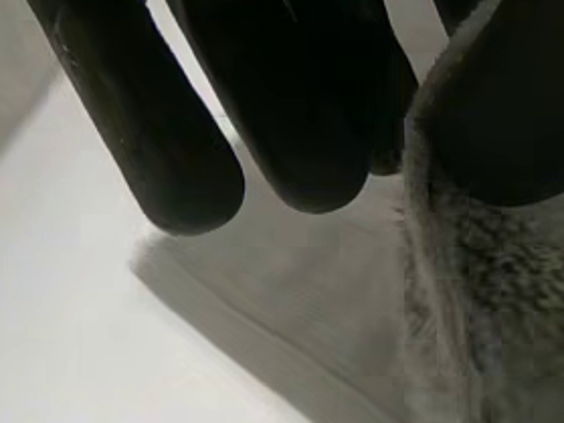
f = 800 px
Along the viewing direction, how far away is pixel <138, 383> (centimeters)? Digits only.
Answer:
43.5
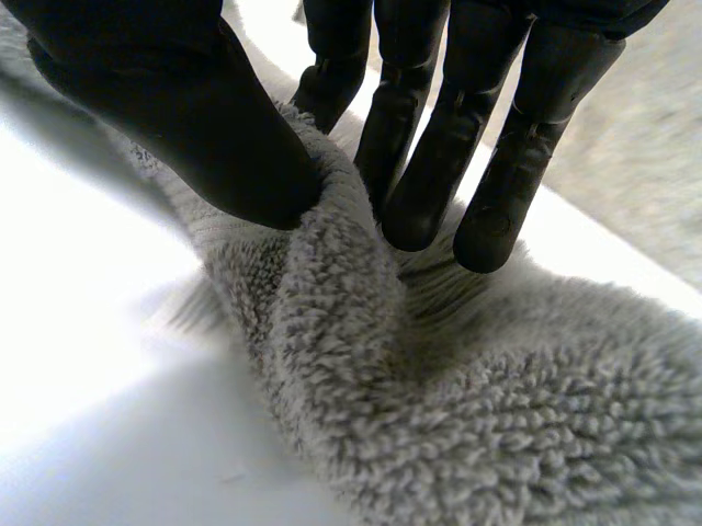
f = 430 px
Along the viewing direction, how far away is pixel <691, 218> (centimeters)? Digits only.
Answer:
52.6
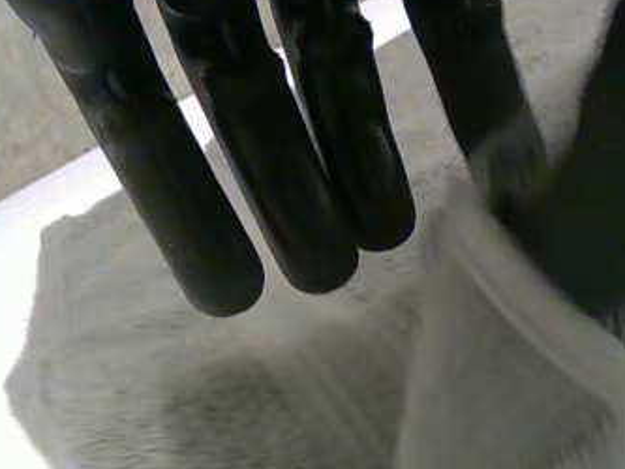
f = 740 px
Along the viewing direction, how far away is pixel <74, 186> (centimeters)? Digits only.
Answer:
63.2
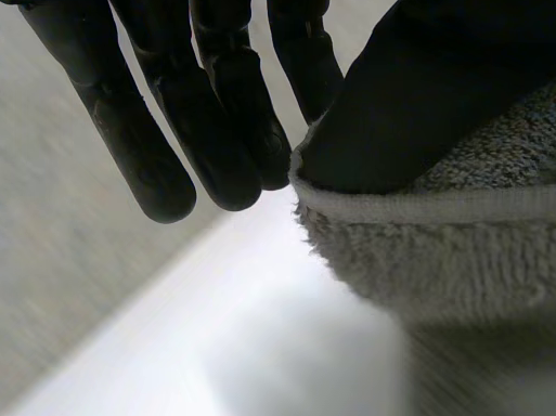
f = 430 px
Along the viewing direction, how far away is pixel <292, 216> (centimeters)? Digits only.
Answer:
45.0
